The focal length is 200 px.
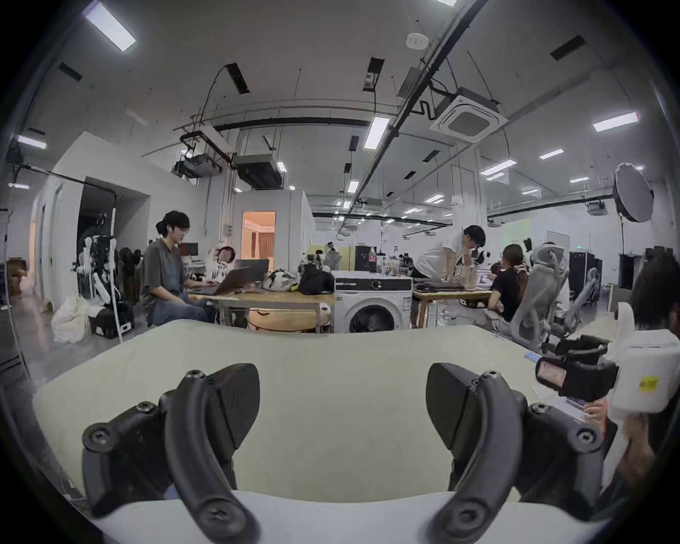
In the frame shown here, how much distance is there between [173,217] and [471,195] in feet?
24.64

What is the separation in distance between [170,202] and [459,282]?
19.848ft

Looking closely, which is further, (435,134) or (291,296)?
(435,134)

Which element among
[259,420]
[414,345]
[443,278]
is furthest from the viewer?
[443,278]

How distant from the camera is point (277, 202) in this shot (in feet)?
19.51

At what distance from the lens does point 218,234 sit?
17.157ft

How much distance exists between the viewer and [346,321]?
1.43m

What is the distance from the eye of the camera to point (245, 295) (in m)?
1.20

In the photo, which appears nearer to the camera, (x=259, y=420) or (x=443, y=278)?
(x=259, y=420)

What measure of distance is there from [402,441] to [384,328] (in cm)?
117.4

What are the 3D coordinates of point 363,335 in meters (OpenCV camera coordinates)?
(0.128, 0.353, 1.088)

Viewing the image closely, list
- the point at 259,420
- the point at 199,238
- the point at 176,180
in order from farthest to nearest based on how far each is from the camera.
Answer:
the point at 199,238 → the point at 176,180 → the point at 259,420

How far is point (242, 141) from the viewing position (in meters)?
5.04

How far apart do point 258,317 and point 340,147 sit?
7.09 metres

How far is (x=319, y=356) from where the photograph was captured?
83.5 cm

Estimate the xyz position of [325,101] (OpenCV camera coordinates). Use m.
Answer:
(-0.307, -3.525, 3.182)

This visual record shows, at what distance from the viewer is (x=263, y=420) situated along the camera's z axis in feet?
1.34

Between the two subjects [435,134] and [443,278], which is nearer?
[443,278]

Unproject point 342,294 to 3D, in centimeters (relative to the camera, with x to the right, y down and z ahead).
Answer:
(1.5, 15.5, 140.8)

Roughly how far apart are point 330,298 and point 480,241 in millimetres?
1656

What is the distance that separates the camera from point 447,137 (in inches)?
198.54

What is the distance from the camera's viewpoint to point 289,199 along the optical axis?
6.02 metres

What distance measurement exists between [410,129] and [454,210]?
122.69 inches
